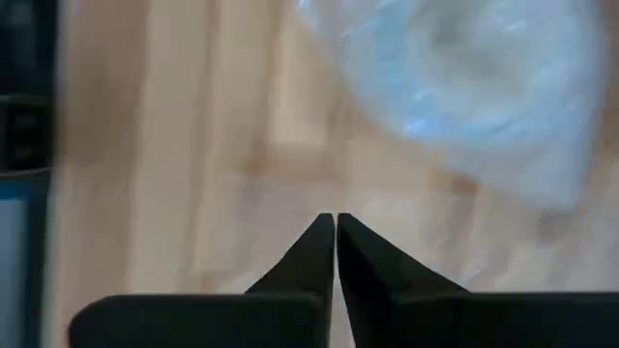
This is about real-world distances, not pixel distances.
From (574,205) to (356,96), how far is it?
22.4cm

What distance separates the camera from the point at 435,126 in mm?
249

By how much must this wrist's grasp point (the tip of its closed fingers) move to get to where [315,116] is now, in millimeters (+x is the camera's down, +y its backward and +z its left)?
(-62, -125, 5)

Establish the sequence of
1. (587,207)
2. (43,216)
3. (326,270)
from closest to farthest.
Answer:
(326,270), (43,216), (587,207)

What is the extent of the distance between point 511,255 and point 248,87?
10.40 inches

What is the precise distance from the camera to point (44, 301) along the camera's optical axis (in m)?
0.222

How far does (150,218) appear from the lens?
0.226m

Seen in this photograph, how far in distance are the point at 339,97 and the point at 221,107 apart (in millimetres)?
87

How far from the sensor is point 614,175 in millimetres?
280

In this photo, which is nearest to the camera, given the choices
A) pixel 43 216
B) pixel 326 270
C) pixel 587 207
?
pixel 326 270

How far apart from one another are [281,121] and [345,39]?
0.077 m

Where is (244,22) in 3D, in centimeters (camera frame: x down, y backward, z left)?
(-10.7, -21.9, 4.5)

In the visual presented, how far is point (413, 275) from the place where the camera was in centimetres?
6.4

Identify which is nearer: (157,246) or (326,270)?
(326,270)

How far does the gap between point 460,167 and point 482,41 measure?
0.333 feet

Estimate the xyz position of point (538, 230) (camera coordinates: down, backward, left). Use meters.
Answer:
(0.049, -0.275, -0.204)

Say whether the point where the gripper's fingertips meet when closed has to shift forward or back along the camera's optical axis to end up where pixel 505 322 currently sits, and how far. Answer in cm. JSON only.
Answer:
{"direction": "back", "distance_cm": 7.5}

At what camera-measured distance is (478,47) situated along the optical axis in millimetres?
246

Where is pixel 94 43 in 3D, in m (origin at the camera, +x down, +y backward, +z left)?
(-0.088, -0.207, 0.143)

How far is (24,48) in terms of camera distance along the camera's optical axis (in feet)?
0.654

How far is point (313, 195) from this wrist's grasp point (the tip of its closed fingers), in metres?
0.133

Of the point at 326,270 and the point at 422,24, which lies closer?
the point at 326,270

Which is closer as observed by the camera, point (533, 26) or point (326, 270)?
point (326, 270)

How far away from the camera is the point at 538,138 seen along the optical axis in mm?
264

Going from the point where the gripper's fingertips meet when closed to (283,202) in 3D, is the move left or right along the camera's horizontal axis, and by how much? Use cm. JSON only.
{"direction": "left", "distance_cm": 2.9}

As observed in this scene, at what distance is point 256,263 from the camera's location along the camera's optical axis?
242mm
